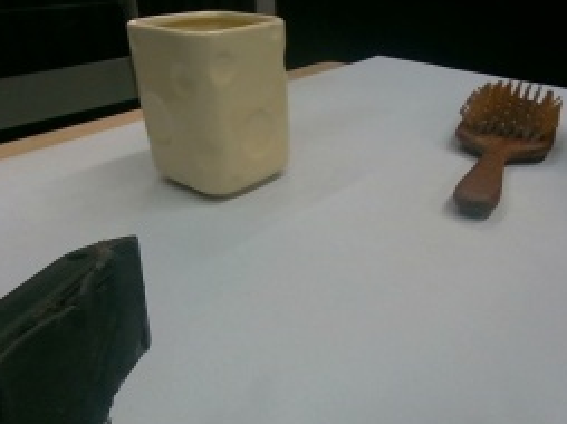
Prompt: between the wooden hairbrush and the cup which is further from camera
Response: It's the wooden hairbrush.

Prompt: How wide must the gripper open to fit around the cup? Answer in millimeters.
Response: Maybe 98 mm.

